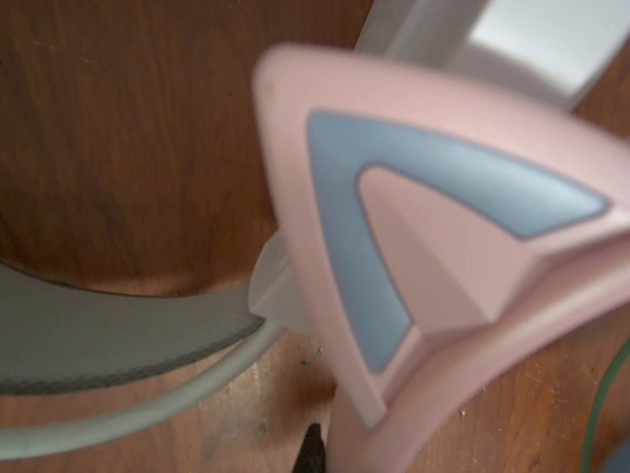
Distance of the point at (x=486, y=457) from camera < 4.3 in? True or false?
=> false
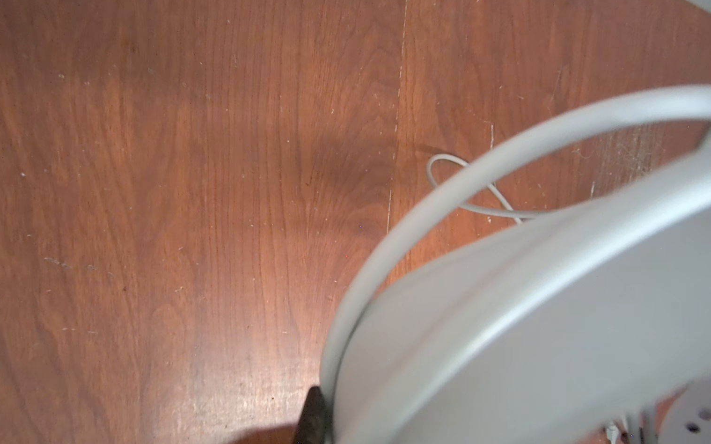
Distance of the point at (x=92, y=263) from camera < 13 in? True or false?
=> true
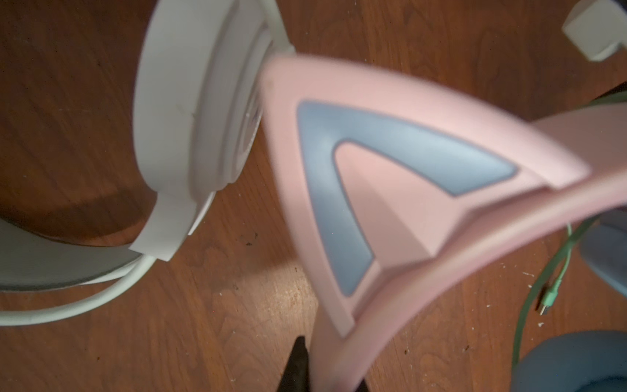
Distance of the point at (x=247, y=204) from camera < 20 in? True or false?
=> true
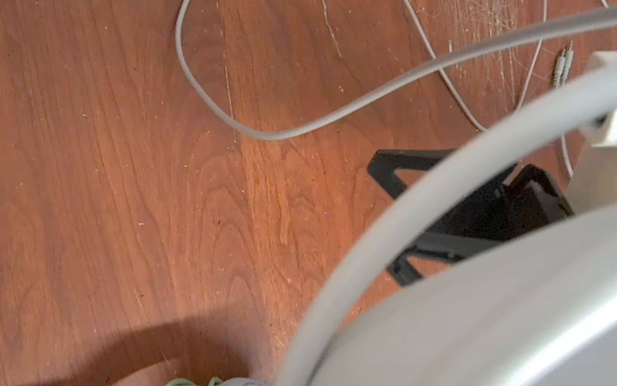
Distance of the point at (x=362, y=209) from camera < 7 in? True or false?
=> false
